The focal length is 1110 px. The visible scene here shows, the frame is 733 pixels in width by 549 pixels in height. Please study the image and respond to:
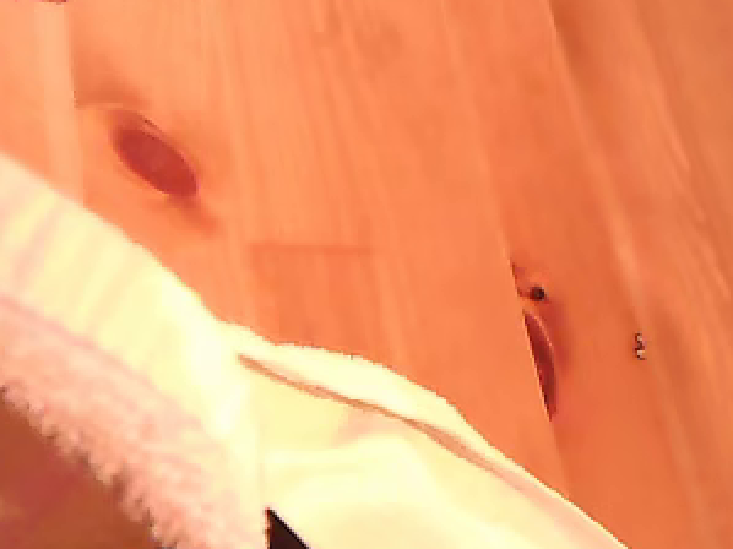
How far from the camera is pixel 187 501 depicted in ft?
0.33

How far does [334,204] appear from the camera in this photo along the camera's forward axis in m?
0.33

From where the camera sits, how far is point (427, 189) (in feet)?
1.17

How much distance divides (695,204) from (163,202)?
8.14 inches

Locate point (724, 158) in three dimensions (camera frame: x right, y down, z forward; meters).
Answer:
(0.131, -0.043, 0.439)

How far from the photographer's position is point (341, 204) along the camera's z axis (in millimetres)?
335

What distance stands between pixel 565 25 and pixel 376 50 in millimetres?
89

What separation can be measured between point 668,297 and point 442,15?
0.12m

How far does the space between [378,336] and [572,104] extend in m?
0.13

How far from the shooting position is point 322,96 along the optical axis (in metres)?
0.35

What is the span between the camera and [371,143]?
35.1 centimetres

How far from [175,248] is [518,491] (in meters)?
0.11

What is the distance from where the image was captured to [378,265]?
0.33 meters

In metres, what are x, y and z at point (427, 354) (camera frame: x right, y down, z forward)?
(0.018, 0.023, 0.329)

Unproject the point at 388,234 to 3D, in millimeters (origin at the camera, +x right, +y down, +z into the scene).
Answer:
(6, -12, 340)

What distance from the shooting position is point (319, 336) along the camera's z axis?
0.31 metres

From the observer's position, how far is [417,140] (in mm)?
362

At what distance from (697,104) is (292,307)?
0.21 metres
